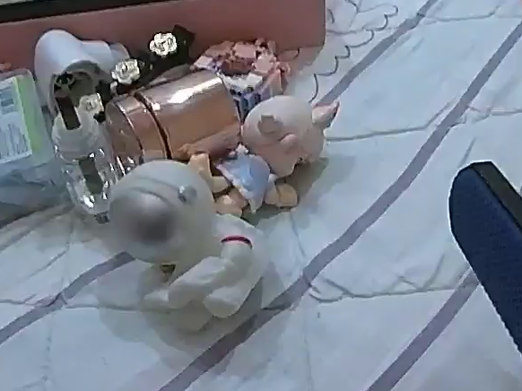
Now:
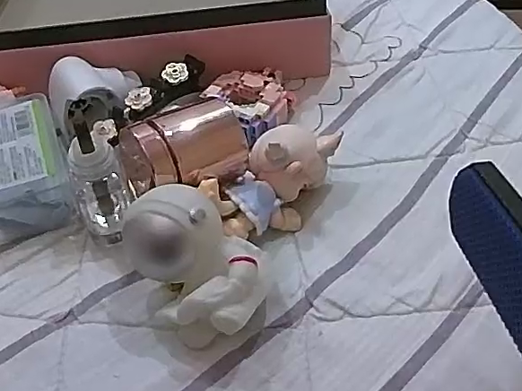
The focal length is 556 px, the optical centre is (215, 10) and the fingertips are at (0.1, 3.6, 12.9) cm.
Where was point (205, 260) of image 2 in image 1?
[197, 241]
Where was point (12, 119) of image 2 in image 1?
out of view
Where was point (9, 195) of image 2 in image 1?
out of view
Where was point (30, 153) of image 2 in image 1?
[15, 131]
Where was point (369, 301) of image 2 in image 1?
[370, 280]
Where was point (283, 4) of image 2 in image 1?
out of view
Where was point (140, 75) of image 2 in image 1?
[127, 48]
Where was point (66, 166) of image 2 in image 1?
[52, 143]
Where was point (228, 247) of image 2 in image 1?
[220, 226]
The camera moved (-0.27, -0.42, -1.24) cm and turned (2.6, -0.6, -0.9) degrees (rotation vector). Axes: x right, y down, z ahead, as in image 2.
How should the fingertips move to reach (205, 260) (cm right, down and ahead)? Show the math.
In image 1: (197, 241)
Lens distortion: too large to triangulate
Depth by eye ≈ 21.2 cm
Right of the camera ≈ -0.4 cm
Down from the camera ≈ 10.3 cm
Offset = (right, down, depth) − fingertips = (-0.4, 10.3, 21.2) − (0.1, 3.6, 12.9) = (-0.5, 6.7, 8.3) cm
Would the fingertips close on that exact spot? no
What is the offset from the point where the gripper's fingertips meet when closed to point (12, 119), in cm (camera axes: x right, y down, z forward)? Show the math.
In image 1: out of view, so can't triangulate
Depth by eye ≈ 31.4 cm
Right of the camera ≈ -12.2 cm
Down from the camera ≈ 6.5 cm
Offset = (right, down, depth) − fingertips = (-12.2, 6.5, 31.4) − (0.1, 3.6, 12.9) = (-12.3, 2.9, 18.5) cm
Would the fingertips close on that exact spot? no
